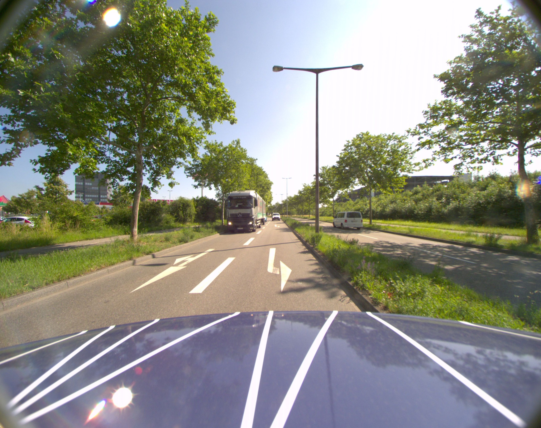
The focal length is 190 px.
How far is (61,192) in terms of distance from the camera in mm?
18386

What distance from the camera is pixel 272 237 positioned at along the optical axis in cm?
1400

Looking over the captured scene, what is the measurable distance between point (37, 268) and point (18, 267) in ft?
1.82

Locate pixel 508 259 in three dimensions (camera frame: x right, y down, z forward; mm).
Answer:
(9076, 1663, 7290)

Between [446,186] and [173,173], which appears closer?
[173,173]

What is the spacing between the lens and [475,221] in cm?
2043

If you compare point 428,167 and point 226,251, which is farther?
point 428,167

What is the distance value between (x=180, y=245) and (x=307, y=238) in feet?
21.8

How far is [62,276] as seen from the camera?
4.65m

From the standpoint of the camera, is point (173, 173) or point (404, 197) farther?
point (404, 197)

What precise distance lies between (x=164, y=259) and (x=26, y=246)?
875cm

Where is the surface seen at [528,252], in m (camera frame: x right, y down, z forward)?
(9.96, 1.42, 7.36)

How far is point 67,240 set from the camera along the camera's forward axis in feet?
38.4

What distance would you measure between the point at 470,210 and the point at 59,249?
116ft

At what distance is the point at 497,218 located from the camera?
1860cm

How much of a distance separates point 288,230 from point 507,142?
50.9 ft

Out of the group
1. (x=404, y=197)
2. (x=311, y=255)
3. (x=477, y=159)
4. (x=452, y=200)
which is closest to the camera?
(x=311, y=255)

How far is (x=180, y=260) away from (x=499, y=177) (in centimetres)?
3835

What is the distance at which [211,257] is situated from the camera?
772 cm

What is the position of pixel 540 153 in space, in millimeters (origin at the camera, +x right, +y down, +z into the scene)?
(14253, -3306, 10066)

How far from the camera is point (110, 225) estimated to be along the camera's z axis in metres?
17.5

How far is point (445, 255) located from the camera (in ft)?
26.1

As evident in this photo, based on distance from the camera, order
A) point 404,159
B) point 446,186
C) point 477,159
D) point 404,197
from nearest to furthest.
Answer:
point 477,159 → point 404,159 → point 446,186 → point 404,197
